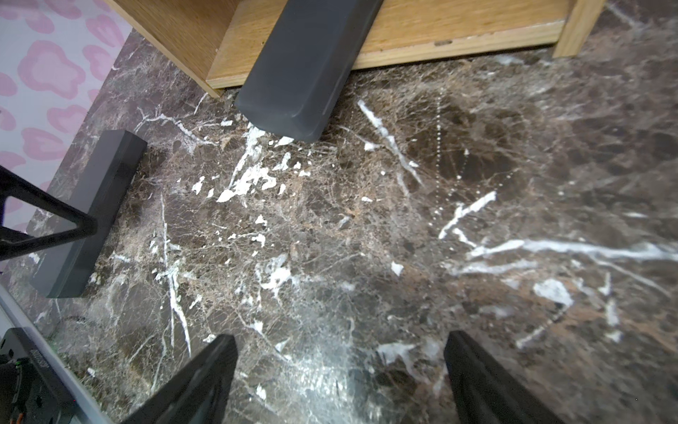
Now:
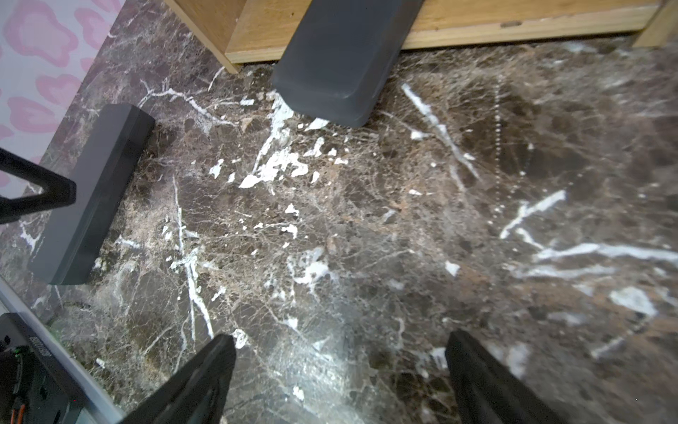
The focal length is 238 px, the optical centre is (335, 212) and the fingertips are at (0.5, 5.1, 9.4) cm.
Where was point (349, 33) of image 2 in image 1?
[300, 59]
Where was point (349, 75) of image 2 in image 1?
[298, 95]
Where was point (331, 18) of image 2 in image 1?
[286, 46]
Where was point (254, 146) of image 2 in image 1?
[231, 163]
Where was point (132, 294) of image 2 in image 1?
[121, 305]
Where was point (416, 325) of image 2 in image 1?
[365, 323]
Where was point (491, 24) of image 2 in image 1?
[426, 44]
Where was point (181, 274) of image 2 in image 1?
[164, 285]
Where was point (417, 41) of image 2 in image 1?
[367, 61]
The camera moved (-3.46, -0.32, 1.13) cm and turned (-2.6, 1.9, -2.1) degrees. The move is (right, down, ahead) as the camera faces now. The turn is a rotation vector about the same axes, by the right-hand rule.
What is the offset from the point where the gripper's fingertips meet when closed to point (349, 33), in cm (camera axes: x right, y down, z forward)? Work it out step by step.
Same point in image 1: (300, 59)
Lens distortion: small
Corrected for the turn = (300, 59) rotated by (2.6, -1.9, 2.1) degrees = (297, 41)
Disparity in x = 297 - 349 = -52 px
Pixels from centre = 297 - 335 = -38 px
Depth = (focal length * move right - pixels from centre * move ahead) / disparity = (238 * (-3.46) - (-38) * 1.13) / (-52) = (-823.48 - (-42.94)) / (-52) = -780.54 / (-52) = 15.0 cm
Right of the camera: about 0.9 cm
Down from the camera: about -10.6 cm
Offset = (right, down, depth) - fingertips = (0.9, -10.6, 15.0) - (0.5, 5.1, 9.4) = (0.4, -15.7, 5.6) cm
Between the fingers? no
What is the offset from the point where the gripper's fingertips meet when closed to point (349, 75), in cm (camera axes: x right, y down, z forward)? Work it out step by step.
Same point in image 1: (298, 95)
Lens distortion: small
Corrected for the turn = (298, 95) rotated by (2.6, -1.9, 2.1) degrees = (294, 79)
Disparity in x = 294 - 349 = -55 px
Pixels from centre = 294 - 335 = -41 px
Depth = (focal length * move right - pixels from centre * move ahead) / disparity = (238 * (-3.46) - (-41) * 1.13) / (-55) = (-823.48 - (-46.33)) / (-55) = -777.15 / (-55) = 14.1 cm
Right of the camera: about 0.8 cm
Down from the camera: about -7.6 cm
Offset = (right, down, depth) - fingertips = (0.8, -7.6, 14.1) - (0.5, 5.1, 9.4) = (0.3, -12.7, 4.7) cm
Between the fingers? no
